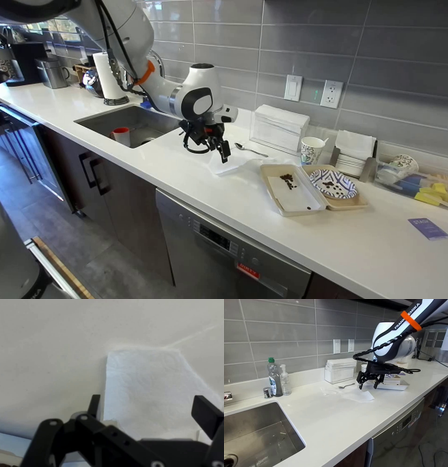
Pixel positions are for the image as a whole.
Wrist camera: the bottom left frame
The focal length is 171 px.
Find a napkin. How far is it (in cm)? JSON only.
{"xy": [150, 378], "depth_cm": 22.3}
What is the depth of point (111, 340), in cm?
19.4
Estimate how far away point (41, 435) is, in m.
0.096
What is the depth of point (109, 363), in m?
0.208
